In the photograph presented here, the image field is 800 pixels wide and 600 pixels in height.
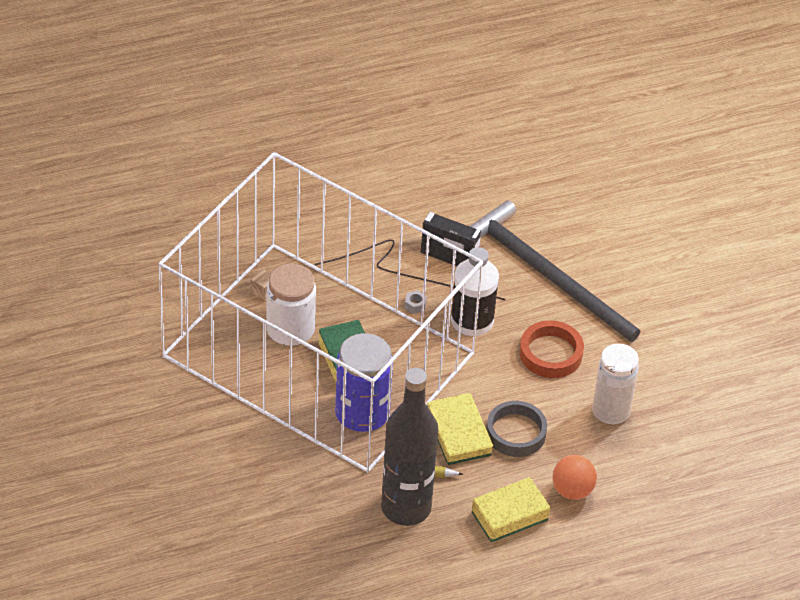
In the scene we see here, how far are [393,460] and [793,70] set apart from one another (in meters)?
1.24

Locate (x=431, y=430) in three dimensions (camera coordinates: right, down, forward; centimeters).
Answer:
(4.5, 18.7, 363.8)

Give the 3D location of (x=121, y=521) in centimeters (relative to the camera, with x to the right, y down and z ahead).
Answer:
(-41.2, 32.8, 375.5)

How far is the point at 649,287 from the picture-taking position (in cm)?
411.4

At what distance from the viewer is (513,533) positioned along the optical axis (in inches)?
148.36

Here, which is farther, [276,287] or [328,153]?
[328,153]

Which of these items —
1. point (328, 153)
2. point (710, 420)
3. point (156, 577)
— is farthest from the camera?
point (328, 153)

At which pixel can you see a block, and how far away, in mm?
(260, 284), 4040 mm

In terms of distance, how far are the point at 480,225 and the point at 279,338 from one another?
407mm

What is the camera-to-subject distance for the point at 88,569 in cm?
369.4

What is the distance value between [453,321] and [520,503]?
38.8 cm

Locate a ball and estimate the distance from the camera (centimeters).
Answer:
(574,477), 377.1 centimeters

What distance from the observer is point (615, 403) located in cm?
387.4

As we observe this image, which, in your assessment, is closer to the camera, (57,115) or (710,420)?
(710,420)

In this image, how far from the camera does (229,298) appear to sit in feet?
13.31

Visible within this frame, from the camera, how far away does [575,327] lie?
4.05m

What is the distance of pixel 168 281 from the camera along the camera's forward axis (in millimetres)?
4077

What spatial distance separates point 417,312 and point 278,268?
0.826 feet

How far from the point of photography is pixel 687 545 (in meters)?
3.77
